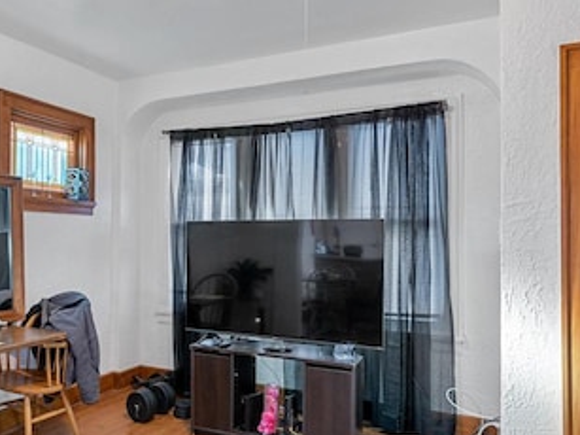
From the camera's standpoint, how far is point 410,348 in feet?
12.5

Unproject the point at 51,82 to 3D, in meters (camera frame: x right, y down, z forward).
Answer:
(-1.72, -0.98, 3.88)

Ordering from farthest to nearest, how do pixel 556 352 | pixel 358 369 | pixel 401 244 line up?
1. pixel 401 244
2. pixel 358 369
3. pixel 556 352

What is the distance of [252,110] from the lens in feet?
14.7

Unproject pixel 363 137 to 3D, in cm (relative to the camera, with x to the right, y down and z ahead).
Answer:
(48, -55, 407)

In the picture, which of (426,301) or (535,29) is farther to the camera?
(426,301)

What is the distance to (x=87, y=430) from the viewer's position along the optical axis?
11.6 feet

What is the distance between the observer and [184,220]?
14.7 ft

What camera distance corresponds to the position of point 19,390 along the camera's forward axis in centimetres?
290

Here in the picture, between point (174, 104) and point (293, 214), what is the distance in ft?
4.50

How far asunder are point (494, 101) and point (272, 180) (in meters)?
1.52

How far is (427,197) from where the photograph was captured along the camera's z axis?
12.8ft

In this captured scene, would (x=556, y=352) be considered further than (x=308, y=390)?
No

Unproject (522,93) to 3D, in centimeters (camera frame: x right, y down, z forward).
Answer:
(100, -54, 275)

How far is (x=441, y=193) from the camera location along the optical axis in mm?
3876

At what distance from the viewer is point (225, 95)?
14.3ft

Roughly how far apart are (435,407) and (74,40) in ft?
11.0

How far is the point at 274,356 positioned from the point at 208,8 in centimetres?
210

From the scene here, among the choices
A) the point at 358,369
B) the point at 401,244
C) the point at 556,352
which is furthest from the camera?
the point at 401,244

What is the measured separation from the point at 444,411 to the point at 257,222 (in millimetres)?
1707

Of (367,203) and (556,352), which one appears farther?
(367,203)

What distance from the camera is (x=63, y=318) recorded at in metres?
3.18

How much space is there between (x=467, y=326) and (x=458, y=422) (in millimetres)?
619
